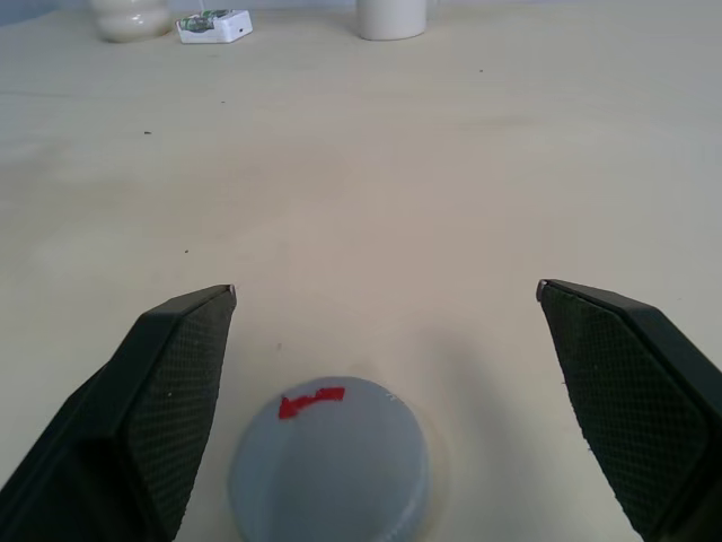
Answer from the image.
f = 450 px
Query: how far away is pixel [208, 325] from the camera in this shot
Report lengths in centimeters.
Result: 8.6 cm.
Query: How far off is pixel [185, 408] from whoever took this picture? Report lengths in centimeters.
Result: 7.2 cm.
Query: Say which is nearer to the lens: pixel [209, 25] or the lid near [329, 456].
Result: The lid near [329, 456].
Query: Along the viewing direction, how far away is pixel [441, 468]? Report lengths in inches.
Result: 4.6 in.
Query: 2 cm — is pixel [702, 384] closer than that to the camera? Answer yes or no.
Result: No.
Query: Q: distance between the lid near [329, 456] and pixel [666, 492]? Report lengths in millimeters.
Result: 71 mm.
